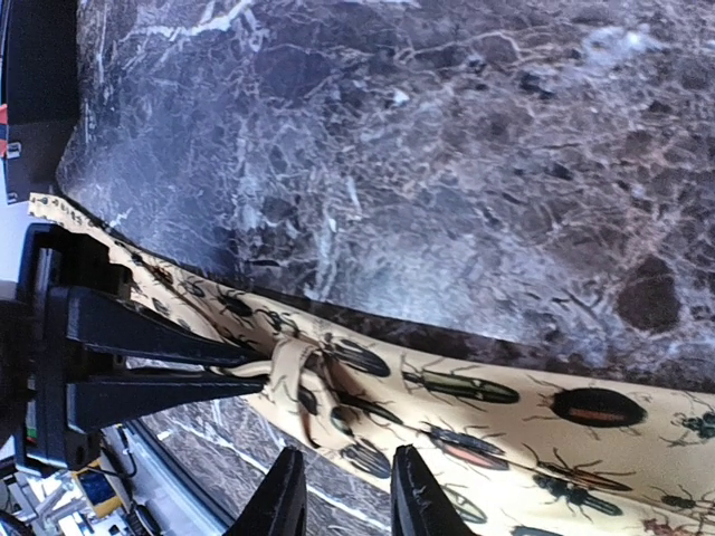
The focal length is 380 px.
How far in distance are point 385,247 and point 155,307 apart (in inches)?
6.89

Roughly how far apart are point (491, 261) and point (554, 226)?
19 millimetres

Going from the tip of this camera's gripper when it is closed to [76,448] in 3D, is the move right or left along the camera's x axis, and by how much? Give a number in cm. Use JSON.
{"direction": "left", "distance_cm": 10.3}

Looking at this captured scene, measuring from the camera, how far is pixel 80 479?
632 mm

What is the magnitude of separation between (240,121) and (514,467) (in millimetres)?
151

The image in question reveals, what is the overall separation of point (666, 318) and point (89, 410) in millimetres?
172

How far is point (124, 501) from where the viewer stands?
665mm

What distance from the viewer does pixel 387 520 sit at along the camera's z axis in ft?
0.46

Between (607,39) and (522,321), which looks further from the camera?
(522,321)

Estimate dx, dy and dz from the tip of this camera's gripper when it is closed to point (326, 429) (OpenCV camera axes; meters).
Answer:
(-0.007, 0.003, 0.029)

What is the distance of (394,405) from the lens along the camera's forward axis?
4.52 inches

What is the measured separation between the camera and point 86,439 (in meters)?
0.12

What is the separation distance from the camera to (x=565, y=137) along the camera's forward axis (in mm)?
71

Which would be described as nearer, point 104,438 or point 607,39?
point 607,39

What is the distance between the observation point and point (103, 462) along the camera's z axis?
662 millimetres

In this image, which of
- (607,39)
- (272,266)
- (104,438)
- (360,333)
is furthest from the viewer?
(104,438)

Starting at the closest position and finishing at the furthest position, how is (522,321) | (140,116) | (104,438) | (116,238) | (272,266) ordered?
(522,321), (272,266), (140,116), (116,238), (104,438)

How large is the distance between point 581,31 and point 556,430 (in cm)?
9.5

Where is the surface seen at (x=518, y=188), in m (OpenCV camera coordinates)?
(0.040, -0.019, 0.081)

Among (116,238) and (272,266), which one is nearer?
(272,266)

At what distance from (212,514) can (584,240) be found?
1.238ft

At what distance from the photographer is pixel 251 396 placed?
175mm

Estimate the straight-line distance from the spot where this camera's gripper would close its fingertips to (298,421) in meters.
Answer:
0.04

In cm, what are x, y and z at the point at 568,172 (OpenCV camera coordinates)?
(4.9, -2.1, 7.3)

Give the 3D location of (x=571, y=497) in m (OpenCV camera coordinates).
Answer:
(0.063, 0.065, 0.082)

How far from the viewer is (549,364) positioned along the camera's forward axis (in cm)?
8.5

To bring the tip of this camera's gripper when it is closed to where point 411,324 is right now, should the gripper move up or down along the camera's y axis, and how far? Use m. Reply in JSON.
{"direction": "up", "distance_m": 0.036}
